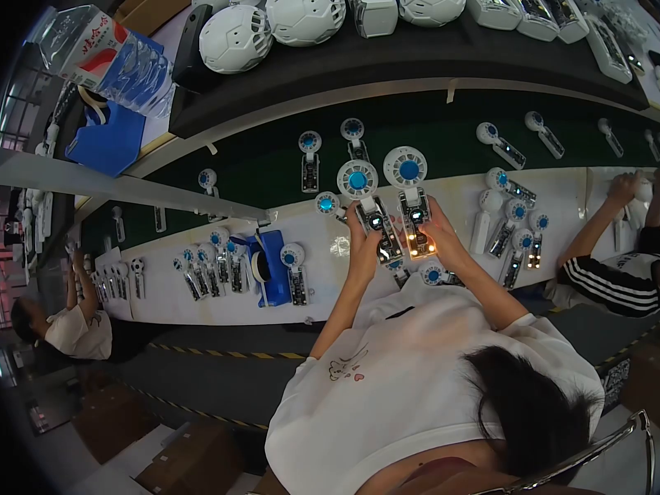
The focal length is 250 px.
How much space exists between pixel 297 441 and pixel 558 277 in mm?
771

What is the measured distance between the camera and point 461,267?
339 mm

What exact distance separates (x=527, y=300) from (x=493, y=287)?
3.653 ft

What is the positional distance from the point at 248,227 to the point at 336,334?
0.46m

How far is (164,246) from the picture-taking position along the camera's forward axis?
2.596 feet

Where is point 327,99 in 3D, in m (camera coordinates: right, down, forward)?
(-0.006, -0.146, 0.222)

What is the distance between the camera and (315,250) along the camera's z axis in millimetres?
695

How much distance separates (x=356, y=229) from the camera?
0.39 metres

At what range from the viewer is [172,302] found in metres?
0.81

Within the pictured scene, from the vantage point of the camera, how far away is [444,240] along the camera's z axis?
339 mm

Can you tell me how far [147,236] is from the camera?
32.26 inches

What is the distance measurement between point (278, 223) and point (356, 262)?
15.07 inches

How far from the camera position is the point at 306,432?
0.653 feet

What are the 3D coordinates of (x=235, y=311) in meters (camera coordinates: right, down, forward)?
(-0.293, 0.196, 0.730)

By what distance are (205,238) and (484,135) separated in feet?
2.86

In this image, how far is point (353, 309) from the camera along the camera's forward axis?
40.8 cm

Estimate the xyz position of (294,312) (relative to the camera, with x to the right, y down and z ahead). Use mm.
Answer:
(-101, 178, 685)
